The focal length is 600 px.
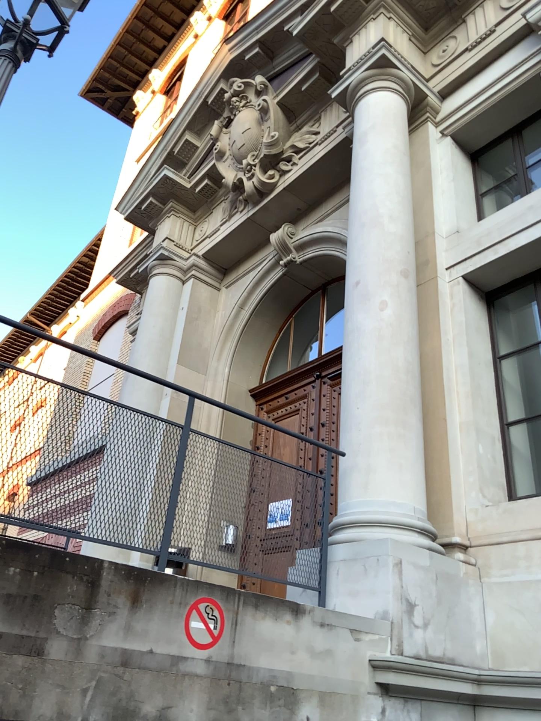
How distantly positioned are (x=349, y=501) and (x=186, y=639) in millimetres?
1690

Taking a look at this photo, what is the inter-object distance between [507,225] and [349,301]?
51.6 inches

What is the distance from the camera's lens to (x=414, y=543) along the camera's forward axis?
141 inches

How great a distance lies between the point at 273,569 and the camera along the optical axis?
3348mm

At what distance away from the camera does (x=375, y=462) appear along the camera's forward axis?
3934 mm

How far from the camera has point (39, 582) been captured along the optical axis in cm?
211

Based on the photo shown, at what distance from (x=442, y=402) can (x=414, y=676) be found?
208 centimetres

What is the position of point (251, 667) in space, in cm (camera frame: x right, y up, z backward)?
(-8, -134, -254)

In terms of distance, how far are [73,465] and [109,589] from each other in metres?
0.70

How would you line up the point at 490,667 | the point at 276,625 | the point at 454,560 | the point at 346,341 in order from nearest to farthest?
the point at 276,625 < the point at 490,667 < the point at 454,560 < the point at 346,341

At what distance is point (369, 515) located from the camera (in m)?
3.75

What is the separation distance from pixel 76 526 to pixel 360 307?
2719 mm

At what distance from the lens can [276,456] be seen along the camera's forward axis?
11.8 feet

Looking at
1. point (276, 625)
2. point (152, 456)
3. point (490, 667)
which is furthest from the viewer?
point (490, 667)

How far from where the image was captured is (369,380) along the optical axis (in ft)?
13.9

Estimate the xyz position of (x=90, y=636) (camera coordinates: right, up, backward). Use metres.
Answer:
(-0.65, -1.03, -2.16)

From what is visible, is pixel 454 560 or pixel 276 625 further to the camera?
pixel 454 560

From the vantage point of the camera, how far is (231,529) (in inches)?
127

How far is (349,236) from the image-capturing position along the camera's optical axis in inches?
195

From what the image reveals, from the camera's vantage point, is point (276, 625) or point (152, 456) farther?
point (152, 456)

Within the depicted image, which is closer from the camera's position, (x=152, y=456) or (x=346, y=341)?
(x=152, y=456)

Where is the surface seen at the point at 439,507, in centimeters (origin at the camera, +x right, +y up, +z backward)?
(117, -106, -410)

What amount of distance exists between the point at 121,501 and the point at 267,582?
97 cm
